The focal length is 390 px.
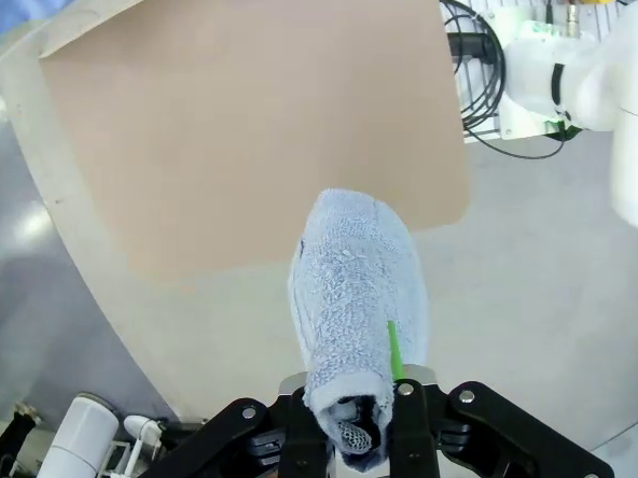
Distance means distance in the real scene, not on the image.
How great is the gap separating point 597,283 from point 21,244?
3.157m

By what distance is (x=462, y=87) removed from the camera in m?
0.588

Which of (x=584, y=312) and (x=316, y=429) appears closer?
(x=316, y=429)

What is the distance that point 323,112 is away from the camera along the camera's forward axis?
51.2 centimetres

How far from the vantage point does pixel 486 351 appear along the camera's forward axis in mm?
1925

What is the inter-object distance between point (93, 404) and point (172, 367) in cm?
93.6

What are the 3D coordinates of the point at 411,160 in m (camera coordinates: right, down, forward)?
(0.132, -0.112, 0.541)

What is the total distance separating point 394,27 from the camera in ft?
1.474

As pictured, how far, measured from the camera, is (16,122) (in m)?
1.390

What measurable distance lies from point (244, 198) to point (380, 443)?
514mm

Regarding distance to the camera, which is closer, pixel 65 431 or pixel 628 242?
pixel 628 242

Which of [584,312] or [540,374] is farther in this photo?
[540,374]

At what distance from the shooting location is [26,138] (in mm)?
1431

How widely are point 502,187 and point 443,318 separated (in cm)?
69.9

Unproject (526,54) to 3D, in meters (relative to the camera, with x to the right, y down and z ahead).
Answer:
(0.323, -0.287, 0.501)

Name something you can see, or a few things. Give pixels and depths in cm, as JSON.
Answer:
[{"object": "worktop", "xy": [241, 106], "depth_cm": 51.1}, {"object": "blue towel", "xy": [355, 289], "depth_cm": 14.1}]

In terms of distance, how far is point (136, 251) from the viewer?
635 millimetres

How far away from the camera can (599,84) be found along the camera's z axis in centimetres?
34.8
